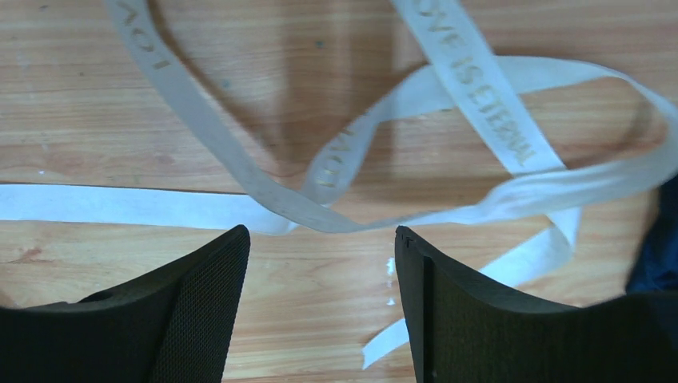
farther from camera (point (232, 236) vs point (372, 71)) ... Point (372, 71)
farther from camera (point (477, 211) vs point (280, 101)) ... Point (477, 211)
point-to-point distance point (280, 101)–point (505, 62) ... 10.5 centimeters
point (294, 37) depth value ... 14.8 centimeters
point (505, 62) z distance from camera ... 15.6 centimeters
camera range to point (171, 267) ... 9.7 centimeters
